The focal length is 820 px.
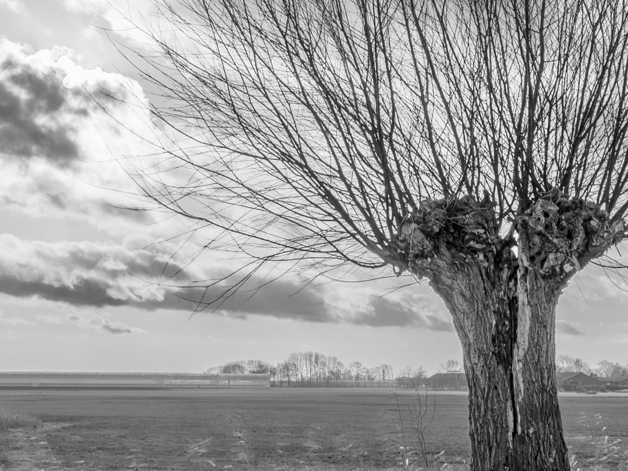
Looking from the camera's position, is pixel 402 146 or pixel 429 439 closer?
pixel 402 146

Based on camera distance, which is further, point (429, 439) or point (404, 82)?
point (429, 439)

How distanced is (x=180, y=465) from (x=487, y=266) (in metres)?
25.8

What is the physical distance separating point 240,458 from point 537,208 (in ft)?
92.7

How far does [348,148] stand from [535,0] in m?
2.38

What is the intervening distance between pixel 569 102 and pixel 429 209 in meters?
1.77

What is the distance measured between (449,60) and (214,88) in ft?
8.47

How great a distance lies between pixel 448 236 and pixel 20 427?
173 ft

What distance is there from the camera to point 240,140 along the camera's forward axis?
9.17 m

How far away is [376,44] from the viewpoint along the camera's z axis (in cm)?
827

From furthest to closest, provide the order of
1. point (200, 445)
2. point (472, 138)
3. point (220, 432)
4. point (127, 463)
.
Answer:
point (220, 432) → point (200, 445) → point (127, 463) → point (472, 138)

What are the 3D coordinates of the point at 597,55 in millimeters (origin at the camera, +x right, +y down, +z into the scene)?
(2892, -1848, 8498)

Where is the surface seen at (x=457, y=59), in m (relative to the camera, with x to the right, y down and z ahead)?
(1.46, -1.80, 8.38)

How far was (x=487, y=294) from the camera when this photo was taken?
29.3ft

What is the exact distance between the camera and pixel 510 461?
8670mm

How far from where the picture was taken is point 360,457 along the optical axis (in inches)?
1396

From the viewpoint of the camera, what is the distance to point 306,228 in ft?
30.4

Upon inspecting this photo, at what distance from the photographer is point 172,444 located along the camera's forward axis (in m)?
44.0

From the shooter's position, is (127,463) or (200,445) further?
(200,445)

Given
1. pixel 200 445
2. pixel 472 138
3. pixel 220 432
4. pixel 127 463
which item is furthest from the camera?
pixel 220 432

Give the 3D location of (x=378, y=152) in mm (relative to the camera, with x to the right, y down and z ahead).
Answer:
(658, -858, 8498)

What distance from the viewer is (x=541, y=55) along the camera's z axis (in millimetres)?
8004

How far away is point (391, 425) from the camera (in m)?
62.9
